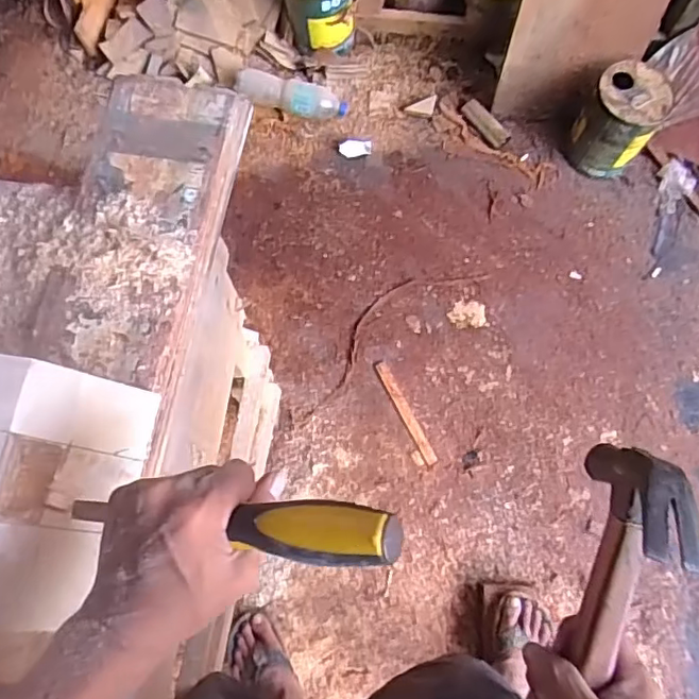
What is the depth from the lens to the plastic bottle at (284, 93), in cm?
148.2
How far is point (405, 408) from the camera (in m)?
1.300
